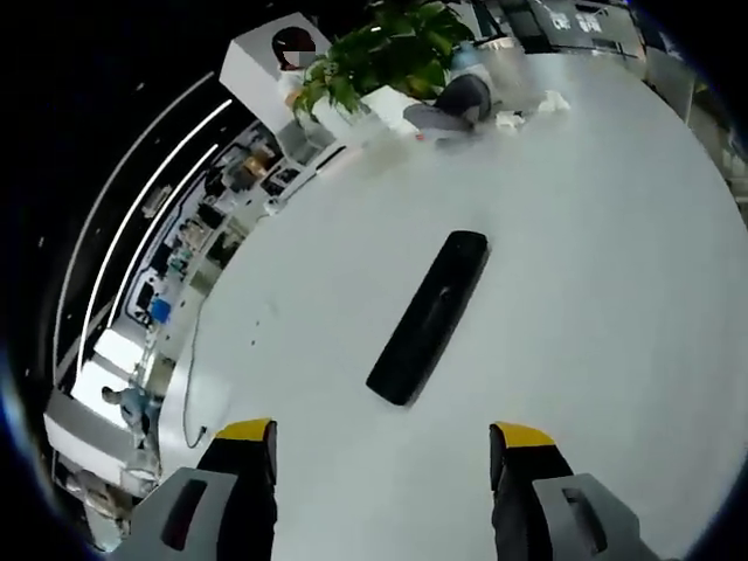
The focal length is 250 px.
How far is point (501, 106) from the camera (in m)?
0.31
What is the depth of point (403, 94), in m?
0.32
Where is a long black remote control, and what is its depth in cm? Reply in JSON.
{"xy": [429, 316], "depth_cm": 18.6}
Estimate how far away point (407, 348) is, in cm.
18.3
